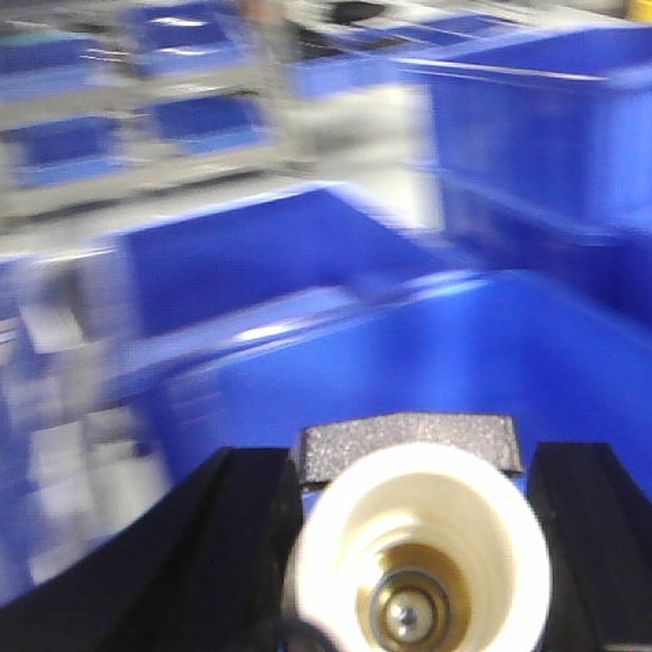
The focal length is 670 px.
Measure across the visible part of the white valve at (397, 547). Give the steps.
Actual span ≈ 3.8 cm
Edge pixels: (295, 547), (545, 547)
Span in the image = 545 - 295 = 250 px
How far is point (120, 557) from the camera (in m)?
0.082
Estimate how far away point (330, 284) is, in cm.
105.6
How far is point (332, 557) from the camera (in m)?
0.104
